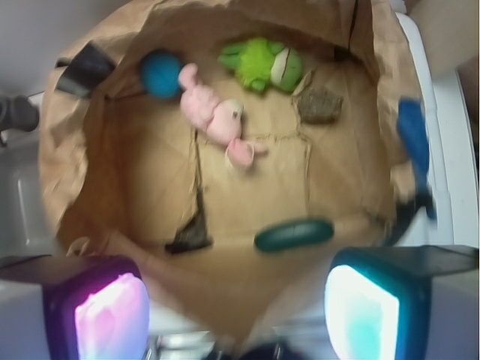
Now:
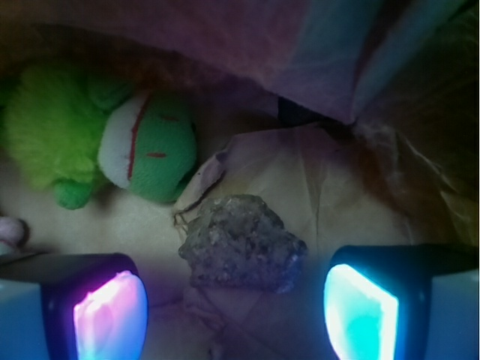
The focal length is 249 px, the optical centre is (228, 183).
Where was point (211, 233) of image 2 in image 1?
[310, 97]
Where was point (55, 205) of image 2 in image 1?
[243, 94]
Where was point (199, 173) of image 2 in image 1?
[304, 78]
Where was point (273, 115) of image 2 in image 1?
[332, 56]
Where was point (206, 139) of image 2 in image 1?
[304, 67]
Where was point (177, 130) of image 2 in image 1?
[299, 60]
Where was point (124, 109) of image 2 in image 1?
[282, 52]
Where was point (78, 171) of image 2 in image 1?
[264, 75]
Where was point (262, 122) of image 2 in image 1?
[329, 59]
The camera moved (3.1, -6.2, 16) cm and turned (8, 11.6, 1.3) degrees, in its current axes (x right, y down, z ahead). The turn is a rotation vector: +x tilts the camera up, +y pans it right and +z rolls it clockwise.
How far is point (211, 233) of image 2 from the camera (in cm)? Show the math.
In image 1: (310, 97)
Lens distortion: small
With the camera's turn undone = (310, 97) rotated by (-8, -11.6, -1.3) degrees = (254, 136)
Disparity in y = 136 - 233 = -97 px
Pixels from centre = 136 - 183 = -47 px
Depth = (focal length * move down - pixels from centre * move ahead) / disparity = (249 * (-6.2) - (-47) * 16) / (-97) = (-1543.8 - (-752)) / (-97) = -791.8 / (-97) = 8.2 cm
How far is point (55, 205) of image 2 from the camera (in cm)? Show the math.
In image 1: (243, 94)
Lens distortion: too large to triangulate
Depth by eye ~ 9.4 cm
